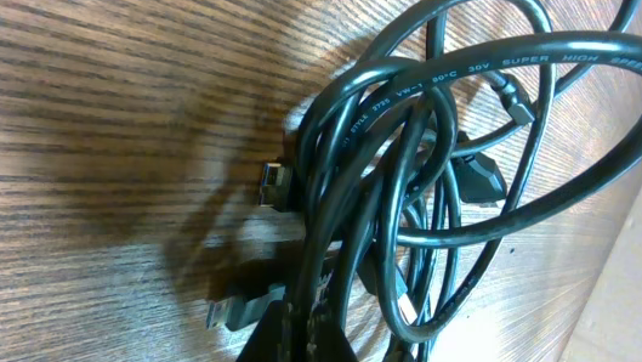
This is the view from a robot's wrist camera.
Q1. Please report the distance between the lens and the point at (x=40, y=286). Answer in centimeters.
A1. 7.8cm

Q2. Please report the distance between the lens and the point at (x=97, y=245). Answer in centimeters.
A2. 8.4cm

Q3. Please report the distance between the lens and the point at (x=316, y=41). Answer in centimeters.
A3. 10.8cm

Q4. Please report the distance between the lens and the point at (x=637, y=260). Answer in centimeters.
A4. 77.3cm

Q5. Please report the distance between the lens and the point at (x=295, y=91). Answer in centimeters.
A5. 10.8cm

